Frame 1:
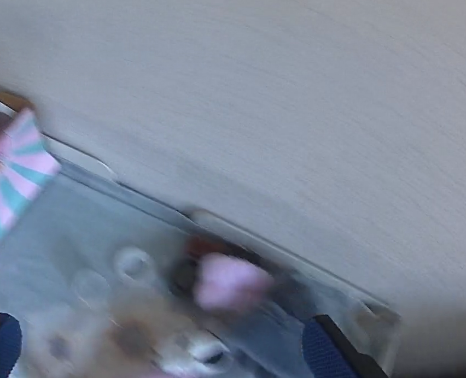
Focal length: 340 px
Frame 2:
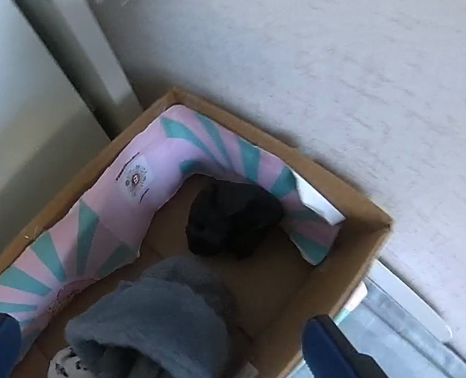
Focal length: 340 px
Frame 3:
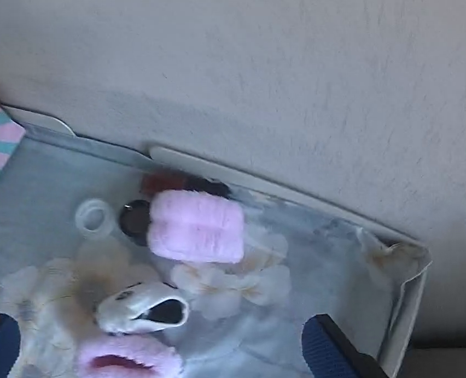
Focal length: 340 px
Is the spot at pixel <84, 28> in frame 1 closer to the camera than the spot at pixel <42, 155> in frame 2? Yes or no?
yes
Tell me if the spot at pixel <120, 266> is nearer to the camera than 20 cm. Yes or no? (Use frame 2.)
no
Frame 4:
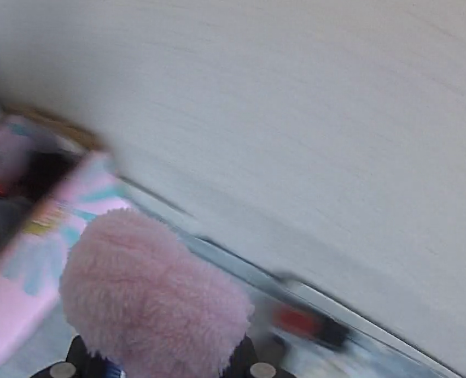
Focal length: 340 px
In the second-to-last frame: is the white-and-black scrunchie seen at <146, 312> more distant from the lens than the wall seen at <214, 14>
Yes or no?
yes
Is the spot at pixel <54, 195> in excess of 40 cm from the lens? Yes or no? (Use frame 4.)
no
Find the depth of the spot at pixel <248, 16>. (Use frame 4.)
14.2 cm
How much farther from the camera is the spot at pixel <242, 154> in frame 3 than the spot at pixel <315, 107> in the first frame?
5.2 cm
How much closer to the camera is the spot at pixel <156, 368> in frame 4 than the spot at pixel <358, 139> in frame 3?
11.4 cm
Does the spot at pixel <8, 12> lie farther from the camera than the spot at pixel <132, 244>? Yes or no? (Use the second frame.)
no
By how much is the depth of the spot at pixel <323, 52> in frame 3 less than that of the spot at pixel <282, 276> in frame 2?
12.8 cm
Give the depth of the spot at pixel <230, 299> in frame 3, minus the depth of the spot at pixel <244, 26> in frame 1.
9.0 cm
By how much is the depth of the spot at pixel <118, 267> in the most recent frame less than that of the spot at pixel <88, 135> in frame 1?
23.9 cm
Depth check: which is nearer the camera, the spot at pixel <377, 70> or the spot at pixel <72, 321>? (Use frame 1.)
the spot at pixel <377, 70>
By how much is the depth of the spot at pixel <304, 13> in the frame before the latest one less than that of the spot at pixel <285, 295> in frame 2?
13.8 cm
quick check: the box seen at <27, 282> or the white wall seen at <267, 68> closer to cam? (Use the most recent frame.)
the white wall
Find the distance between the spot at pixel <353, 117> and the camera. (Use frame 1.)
21.3 cm
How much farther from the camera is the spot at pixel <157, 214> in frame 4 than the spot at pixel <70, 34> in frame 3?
15.0 cm
